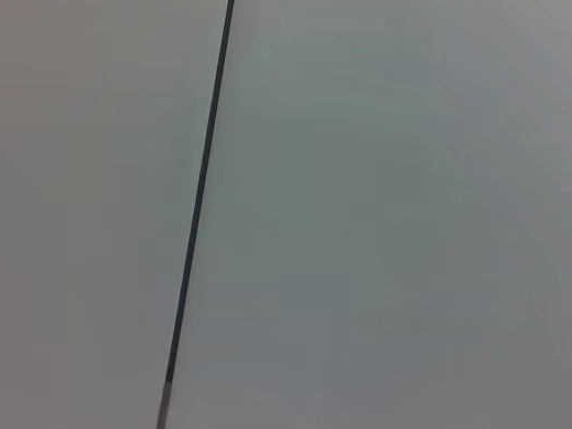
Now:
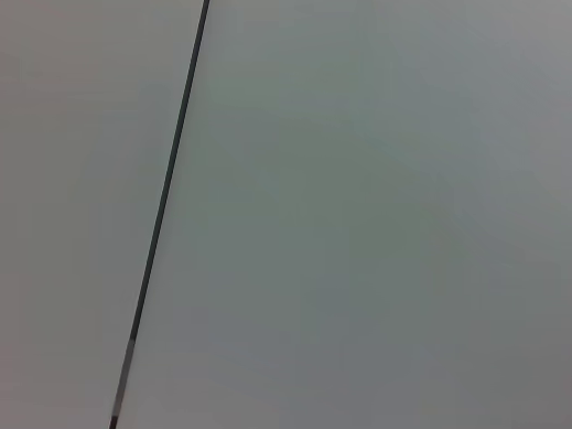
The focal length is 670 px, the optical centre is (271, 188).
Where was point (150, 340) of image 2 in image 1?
[187, 378]
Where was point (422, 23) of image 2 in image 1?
[471, 4]
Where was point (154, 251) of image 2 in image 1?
[187, 278]
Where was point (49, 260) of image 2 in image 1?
[71, 295]
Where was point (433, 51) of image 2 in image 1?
[486, 34]
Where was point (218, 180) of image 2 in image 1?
[253, 194]
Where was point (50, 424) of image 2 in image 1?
out of view
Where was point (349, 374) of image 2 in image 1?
[417, 407]
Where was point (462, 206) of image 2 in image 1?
[533, 207]
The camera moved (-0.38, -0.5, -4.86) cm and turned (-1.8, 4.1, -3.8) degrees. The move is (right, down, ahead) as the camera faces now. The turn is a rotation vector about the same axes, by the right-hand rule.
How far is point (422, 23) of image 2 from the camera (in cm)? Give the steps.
Match in image 1: (471, 4)
Lens distortion: small
Without the rotation = (471, 4) rotated by (1.8, -4.1, 3.8) degrees = (434, -3)
Disparity in y = -3 − 23 = -26 px
Pixels from centre = -3 − 188 = -191 px
Depth = (focal length × move down − pixels from centre × move ahead) / disparity = (670 × (-0.5) − (-191) × (-4.86)) / (-26) = (-335 − 928.26) / (-26) = -1263.26 / (-26) = 48.6 cm
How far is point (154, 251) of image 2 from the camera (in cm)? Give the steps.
Match in image 1: (187, 278)
Lens distortion: small
Without the rotation = (187, 278) rotated by (1.8, -4.1, 3.8) degrees = (133, 250)
Disparity in x = 133 − 154 = -21 px
Pixels from centre = 133 − 271 = -138 px
Depth = (focal length × move right − pixels from centre × move ahead) / disparity = (670 × (-0.38) − (-138) × (-4.86)) / (-21) = (-254.6 − 670.68) / (-21) = -925.28 / (-21) = 44.1 cm
